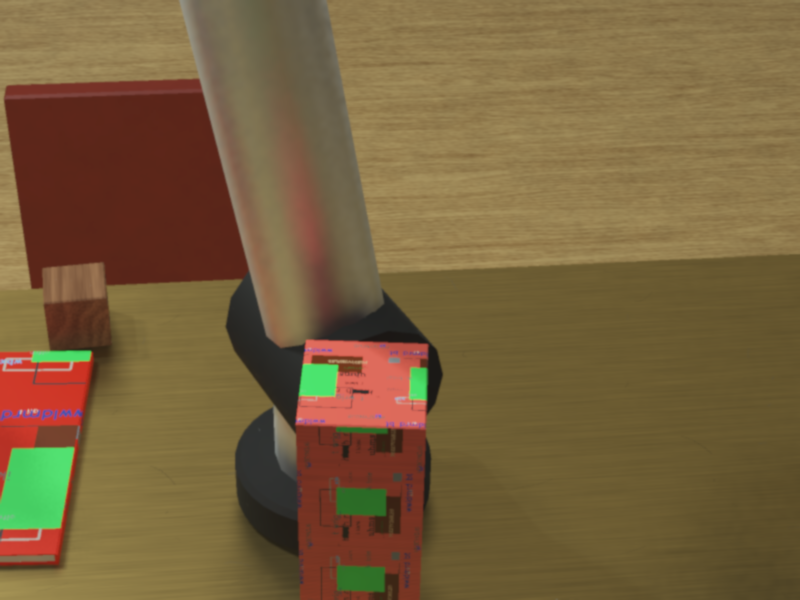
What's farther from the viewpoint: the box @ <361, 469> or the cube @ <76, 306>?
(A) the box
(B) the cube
(B)
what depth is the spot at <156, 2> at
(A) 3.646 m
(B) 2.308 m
(A)
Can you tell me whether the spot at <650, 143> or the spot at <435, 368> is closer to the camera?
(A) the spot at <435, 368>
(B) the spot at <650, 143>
(A)
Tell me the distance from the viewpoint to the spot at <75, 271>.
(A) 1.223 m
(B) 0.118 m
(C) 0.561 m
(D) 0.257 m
(A)
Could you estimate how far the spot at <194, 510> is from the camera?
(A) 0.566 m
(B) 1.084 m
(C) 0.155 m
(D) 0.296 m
(B)
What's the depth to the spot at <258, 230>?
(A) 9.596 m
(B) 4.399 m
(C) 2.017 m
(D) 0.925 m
(D)
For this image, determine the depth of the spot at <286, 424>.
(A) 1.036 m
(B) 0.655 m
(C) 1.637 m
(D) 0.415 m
(A)
